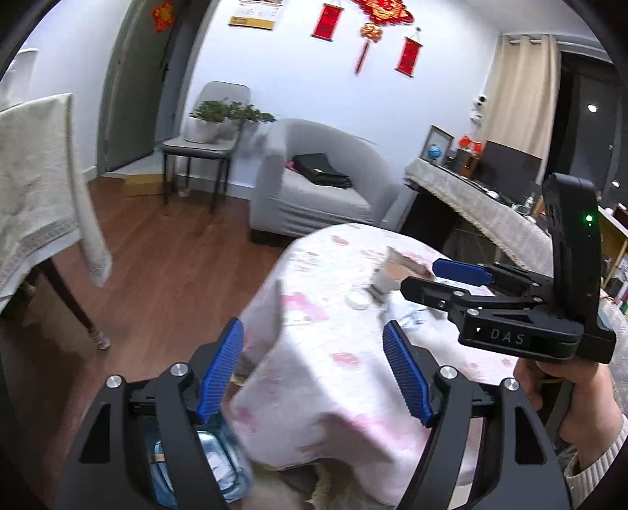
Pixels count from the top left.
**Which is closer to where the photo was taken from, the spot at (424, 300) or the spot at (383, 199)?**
The spot at (424, 300)

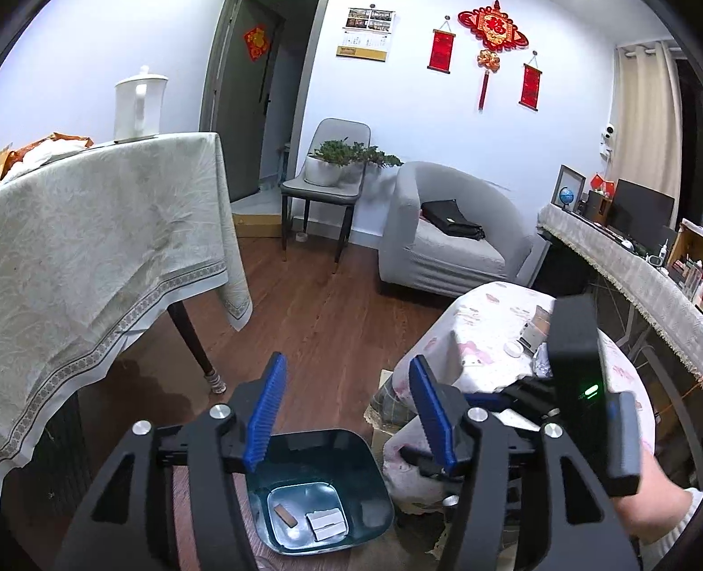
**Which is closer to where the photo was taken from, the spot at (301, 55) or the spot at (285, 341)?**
The spot at (285, 341)

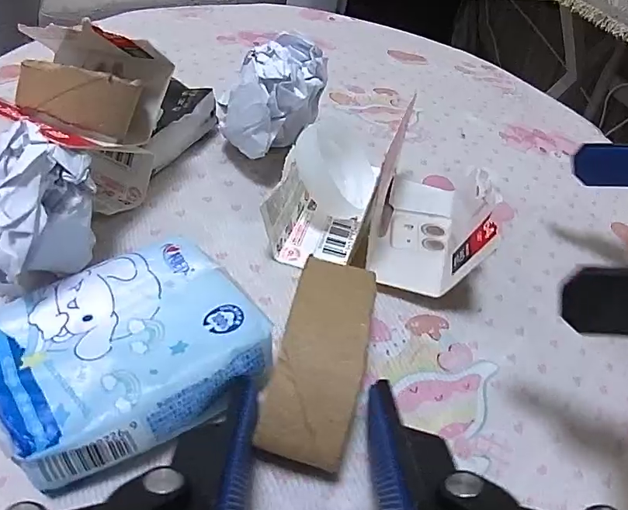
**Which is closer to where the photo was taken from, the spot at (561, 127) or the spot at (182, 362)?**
The spot at (182, 362)

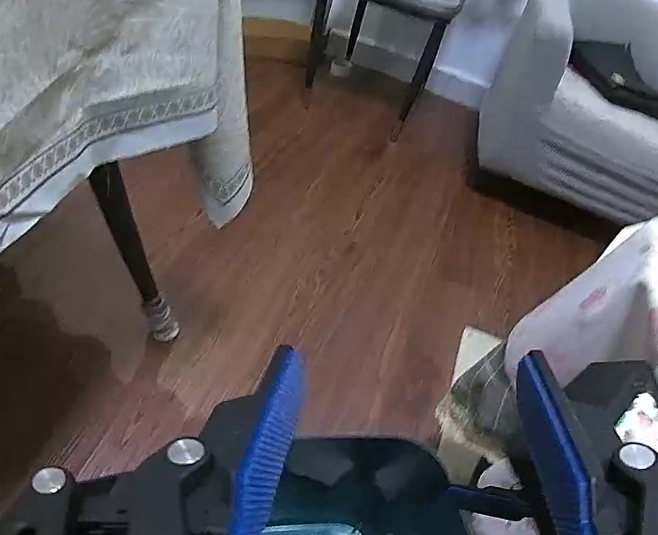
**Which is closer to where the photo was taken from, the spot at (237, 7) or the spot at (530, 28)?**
The spot at (237, 7)

